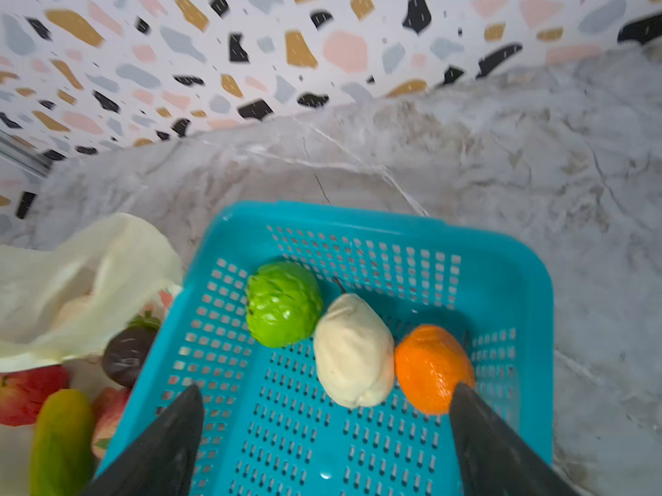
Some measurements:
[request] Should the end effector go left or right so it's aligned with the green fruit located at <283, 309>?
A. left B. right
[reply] A.
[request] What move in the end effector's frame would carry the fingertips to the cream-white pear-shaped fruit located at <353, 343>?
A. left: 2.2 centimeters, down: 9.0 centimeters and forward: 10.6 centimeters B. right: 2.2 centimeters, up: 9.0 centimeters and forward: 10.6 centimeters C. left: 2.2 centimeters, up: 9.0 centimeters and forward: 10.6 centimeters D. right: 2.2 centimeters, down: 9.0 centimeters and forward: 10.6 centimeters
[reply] D.
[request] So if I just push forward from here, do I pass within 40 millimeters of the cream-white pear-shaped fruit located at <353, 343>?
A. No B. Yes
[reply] A.
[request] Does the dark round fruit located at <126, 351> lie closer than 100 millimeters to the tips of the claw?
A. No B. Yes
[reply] A.
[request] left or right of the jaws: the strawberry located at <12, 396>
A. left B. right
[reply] A.
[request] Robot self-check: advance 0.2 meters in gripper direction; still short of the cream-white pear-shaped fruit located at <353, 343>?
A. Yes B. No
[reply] B.
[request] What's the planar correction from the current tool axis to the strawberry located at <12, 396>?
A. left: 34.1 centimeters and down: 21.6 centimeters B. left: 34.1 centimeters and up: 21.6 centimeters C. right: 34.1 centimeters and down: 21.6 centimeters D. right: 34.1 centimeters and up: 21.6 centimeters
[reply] A.
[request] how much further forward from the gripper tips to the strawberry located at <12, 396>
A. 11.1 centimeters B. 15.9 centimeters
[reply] B.
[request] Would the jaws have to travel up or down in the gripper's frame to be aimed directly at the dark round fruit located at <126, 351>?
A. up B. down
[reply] B.
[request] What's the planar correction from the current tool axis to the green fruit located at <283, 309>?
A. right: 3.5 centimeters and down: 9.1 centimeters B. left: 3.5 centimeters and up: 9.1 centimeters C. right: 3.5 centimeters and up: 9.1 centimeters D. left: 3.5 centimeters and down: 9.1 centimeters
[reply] D.
